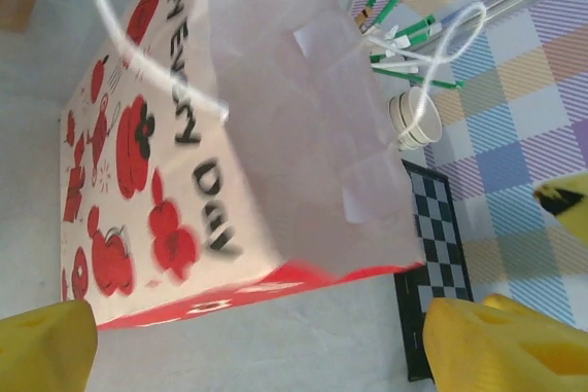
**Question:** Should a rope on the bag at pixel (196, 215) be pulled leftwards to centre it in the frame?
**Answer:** no

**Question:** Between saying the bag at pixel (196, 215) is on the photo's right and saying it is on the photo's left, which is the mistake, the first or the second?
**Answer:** the first

